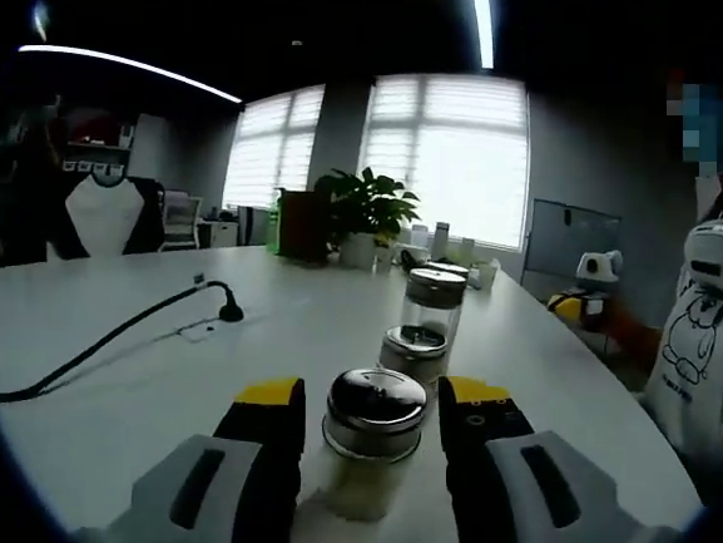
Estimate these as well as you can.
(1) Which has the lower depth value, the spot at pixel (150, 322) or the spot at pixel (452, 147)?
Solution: the spot at pixel (150, 322)
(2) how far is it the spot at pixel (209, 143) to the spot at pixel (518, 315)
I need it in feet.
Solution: 16.6 feet
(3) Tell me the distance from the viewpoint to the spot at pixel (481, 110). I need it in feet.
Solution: 6.9 feet
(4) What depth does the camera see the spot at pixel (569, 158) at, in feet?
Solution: 5.8 feet
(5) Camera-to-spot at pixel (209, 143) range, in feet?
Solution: 12.3 feet
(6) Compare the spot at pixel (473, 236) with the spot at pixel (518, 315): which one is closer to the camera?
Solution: the spot at pixel (518, 315)
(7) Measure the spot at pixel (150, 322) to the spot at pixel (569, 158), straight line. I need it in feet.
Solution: 9.6 feet
